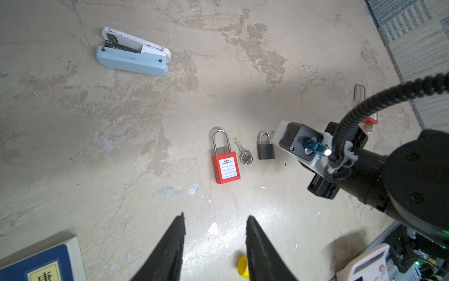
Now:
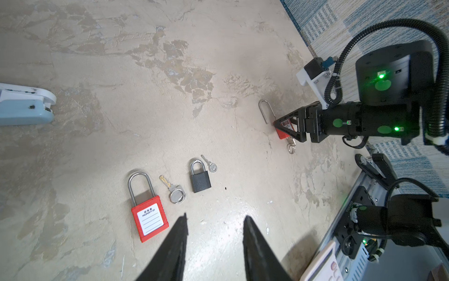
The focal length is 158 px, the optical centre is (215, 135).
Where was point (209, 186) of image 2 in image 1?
[272, 158]
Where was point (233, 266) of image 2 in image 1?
[284, 232]
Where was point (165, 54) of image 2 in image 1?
[248, 35]
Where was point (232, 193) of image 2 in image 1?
[290, 170]
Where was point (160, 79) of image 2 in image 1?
[242, 56]
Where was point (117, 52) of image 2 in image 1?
[212, 28]
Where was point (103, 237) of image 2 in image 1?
[190, 172]
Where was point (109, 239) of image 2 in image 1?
[194, 175]
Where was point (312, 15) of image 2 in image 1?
[398, 12]
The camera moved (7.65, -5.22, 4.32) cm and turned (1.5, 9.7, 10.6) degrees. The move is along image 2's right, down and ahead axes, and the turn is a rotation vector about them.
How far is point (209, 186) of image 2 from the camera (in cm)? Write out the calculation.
In image 1: (272, 158)
Lens distortion: small
Without the rotation = (272, 158) rotated by (-1.5, -9.7, -10.6) degrees = (247, 153)
Disparity in x = 247 − 209 = 38 px
Pixels from centre = 247 − 215 = 32 px
Depth = (focal length × move right − pixels from centre × move ahead) ÷ disparity = (158 × 7.65 − 32 × 4.32) ÷ 38 = (1208.7 − 138.24) ÷ 38 = 1070.46 ÷ 38 = 28.2 cm
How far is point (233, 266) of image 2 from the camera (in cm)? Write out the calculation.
In image 1: (284, 232)
Lens distortion: small, but non-square pixels can throw off triangulation
Estimated depth ≈ 26.7 cm
